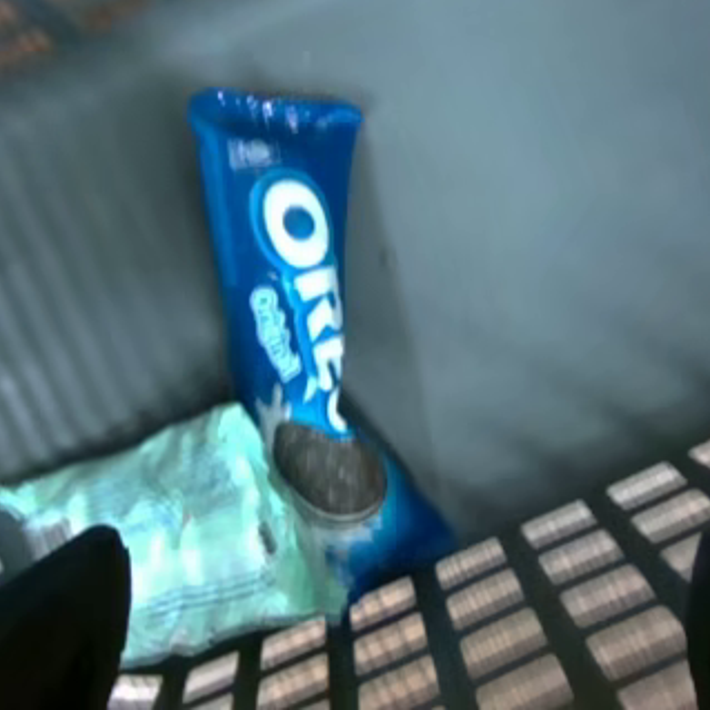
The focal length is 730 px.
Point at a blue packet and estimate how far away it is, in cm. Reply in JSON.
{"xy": [274, 141], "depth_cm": 24.7}
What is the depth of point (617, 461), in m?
0.292
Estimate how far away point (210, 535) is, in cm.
23.8
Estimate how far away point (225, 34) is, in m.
0.268
